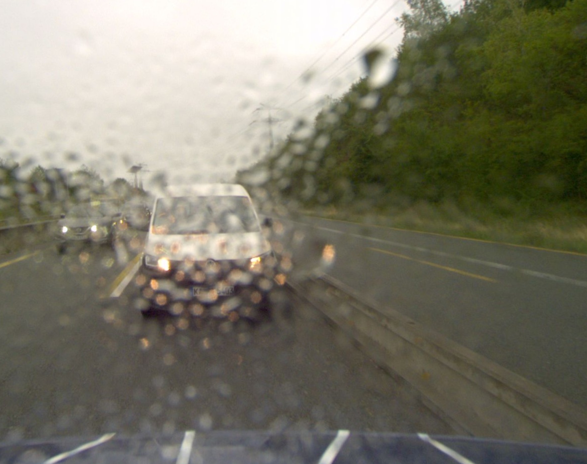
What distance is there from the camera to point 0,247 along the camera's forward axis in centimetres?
1282

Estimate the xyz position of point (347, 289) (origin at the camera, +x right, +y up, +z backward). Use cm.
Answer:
(82, -99, -846)

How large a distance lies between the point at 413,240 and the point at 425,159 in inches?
429

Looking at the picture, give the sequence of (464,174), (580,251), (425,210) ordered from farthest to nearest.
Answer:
(425,210), (464,174), (580,251)

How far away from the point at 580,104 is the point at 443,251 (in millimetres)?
12289

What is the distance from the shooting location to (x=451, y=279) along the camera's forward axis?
9.54m

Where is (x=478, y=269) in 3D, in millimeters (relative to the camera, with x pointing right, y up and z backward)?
(3618, -749, -10650)

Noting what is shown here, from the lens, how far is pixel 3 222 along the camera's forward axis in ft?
169

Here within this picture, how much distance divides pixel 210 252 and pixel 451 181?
22.8 meters

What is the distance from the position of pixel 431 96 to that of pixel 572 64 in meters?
11.2

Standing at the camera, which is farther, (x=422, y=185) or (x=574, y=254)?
(x=422, y=185)

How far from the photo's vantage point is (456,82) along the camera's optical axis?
117 ft

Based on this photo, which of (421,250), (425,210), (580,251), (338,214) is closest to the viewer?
(580,251)

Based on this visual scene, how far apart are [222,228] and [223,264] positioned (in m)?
2.05

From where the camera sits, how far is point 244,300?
5.38m

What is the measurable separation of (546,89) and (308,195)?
1167 inches

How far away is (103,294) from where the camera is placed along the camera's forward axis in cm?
776

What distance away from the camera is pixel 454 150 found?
25132mm

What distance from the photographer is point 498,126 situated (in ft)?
80.3

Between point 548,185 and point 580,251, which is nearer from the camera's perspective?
point 580,251

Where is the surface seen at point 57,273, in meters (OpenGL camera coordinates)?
(-5.69, -1.03, -10.01)

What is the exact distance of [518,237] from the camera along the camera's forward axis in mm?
15563

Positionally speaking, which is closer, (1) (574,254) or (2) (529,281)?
(2) (529,281)
